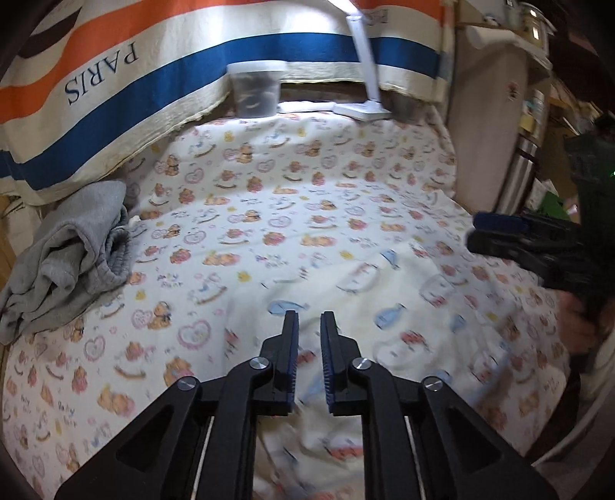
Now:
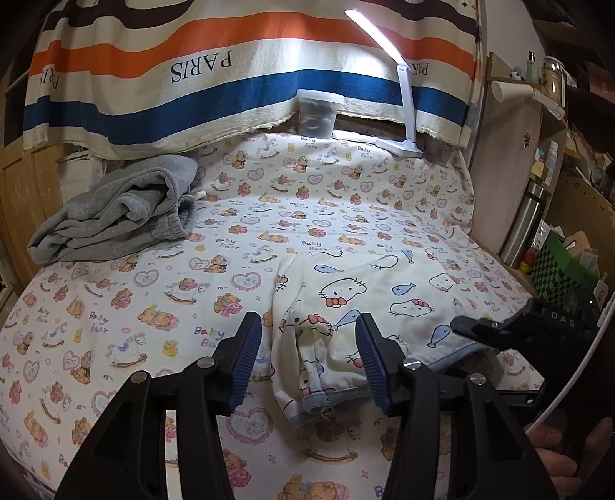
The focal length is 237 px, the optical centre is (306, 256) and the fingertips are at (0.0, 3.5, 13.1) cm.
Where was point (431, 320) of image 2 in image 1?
[427, 367]
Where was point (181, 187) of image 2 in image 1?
[100, 233]
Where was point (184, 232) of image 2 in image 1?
[120, 279]
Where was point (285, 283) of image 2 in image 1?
[238, 331]
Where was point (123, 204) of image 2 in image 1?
[45, 276]
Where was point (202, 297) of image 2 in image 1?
[150, 367]
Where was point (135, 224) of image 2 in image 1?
[66, 291]
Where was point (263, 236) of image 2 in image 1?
[210, 259]
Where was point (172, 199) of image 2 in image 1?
[92, 251]
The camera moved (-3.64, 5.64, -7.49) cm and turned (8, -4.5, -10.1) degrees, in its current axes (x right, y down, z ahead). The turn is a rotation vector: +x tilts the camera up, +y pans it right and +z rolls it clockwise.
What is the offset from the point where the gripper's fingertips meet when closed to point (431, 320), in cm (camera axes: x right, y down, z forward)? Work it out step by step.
Match in image 1: (427, 367)
Lens distortion: too large to triangulate
Depth: about 21.1 cm
Right of the camera: about 12.7 cm
Down from the camera: about 6.5 cm
Offset = (right, down, depth) - fingertips = (12.7, 6.5, 21.1) - (0.0, 3.5, 13.1) = (12.7, 3.0, 8.0) cm
Is that point where the fingertips would close? no
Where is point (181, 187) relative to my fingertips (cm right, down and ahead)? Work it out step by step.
Match in image 1: (100, 233)
Lens distortion: too large to triangulate
Depth: about 28.7 cm
Right of the camera: about -17.4 cm
Down from the camera: about -9.5 cm
Offset = (right, down, depth) - fingertips = (-17.4, -9.5, 28.7) - (0.0, 3.5, 13.1) = (-17.4, -13.0, 15.6) cm
Is that point where the fingertips would close? no
